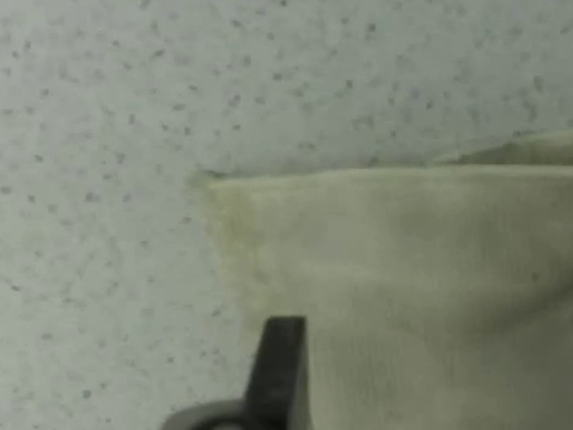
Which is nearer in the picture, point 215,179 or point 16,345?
point 215,179

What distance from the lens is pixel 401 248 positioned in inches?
8.78

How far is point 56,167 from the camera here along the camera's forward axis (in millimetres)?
224

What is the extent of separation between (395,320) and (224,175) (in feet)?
0.192

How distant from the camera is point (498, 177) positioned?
21.1 cm

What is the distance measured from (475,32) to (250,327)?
0.322ft

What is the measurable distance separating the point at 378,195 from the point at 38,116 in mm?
84

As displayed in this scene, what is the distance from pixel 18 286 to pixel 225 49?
0.085 metres

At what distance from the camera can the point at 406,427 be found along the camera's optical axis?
239 mm

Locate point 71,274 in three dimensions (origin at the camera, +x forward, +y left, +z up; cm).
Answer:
(23.6, 5.6, -1.6)

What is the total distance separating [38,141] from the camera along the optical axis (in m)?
0.221

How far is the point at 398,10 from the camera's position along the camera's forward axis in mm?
206

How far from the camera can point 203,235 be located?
0.757 feet

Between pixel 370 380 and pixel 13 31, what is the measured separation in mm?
125

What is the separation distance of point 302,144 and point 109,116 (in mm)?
47

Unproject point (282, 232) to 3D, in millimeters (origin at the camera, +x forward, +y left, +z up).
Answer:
(226, 1, -5)

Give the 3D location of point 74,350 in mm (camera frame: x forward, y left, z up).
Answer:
(246, 57, -37)

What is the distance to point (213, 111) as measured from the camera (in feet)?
0.712

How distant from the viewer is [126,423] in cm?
25.6

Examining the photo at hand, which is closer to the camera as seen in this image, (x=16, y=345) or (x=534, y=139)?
(x=534, y=139)

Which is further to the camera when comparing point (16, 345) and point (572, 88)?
point (16, 345)
